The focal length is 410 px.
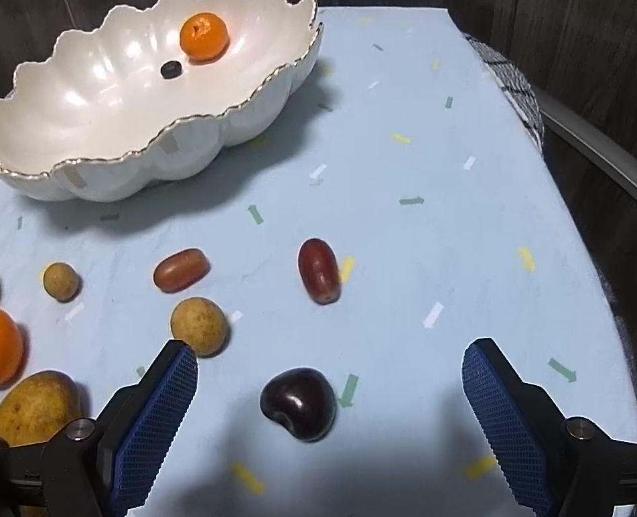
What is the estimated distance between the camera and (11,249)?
240mm

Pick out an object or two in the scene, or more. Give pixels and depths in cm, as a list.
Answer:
- dark cherry (299, 404): 14.9 cm
- small mandarin (203, 36): 32.5 cm
- white scalloped bowl (68, 145): 29.3 cm

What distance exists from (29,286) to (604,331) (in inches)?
13.02

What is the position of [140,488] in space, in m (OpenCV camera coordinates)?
(-0.039, 0.051, 0.074)

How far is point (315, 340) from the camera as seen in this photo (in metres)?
0.186

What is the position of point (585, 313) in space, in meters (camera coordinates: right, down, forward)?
(0.131, 0.029, 0.172)

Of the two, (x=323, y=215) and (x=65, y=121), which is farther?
(x=65, y=121)

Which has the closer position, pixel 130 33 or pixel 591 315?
pixel 591 315

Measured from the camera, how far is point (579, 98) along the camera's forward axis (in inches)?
13.13

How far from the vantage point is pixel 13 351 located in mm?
175

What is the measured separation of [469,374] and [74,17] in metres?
0.648

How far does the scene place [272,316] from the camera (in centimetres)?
19.6

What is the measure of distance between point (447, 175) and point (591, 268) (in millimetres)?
103

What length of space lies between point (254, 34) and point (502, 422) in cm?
36.1

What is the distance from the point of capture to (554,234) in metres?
0.202

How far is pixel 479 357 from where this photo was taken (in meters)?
0.103

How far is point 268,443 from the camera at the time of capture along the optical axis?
0.158m

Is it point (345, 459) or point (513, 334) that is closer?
point (345, 459)
